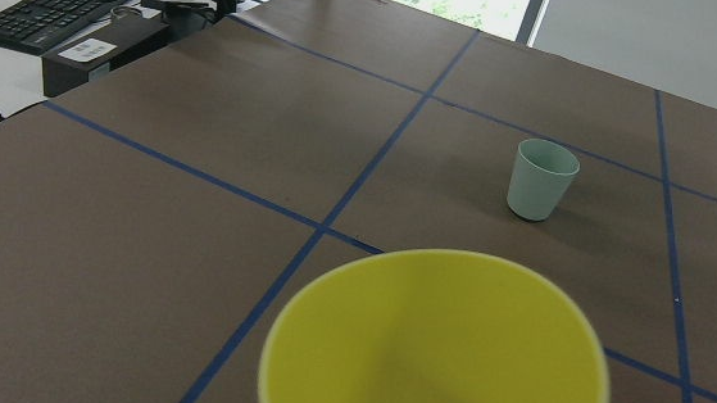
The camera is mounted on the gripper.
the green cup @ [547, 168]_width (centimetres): 6.6
